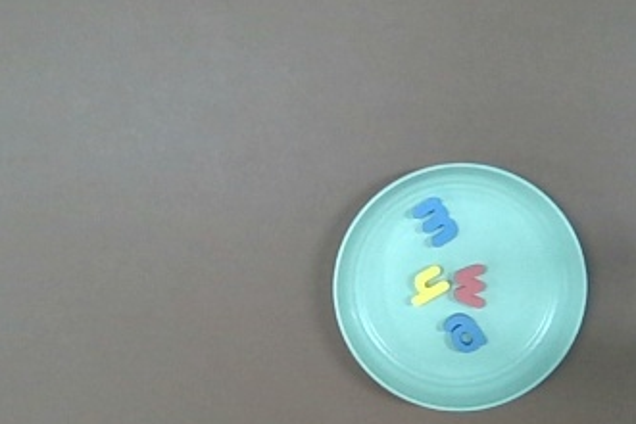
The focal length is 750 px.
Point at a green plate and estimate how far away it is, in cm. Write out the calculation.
Location: (427, 353)
Edge pixels: (371, 376), (549, 198)
Apparent size = sqrt((549 - 371)**2 + (376 - 198)**2) = 252 px
Real size ~ 20.0 cm
Depth = focal length * real size / apparent size = 750 * 20.0 / 252 = 59.5 cm
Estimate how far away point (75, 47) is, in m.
0.613
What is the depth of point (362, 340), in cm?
61.1
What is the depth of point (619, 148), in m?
0.596
